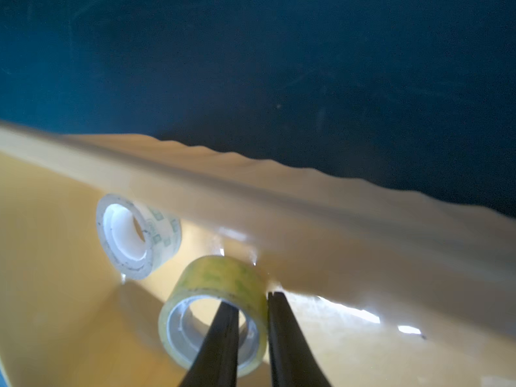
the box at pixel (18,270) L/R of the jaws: left
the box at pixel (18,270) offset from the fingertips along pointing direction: 0.5 inches
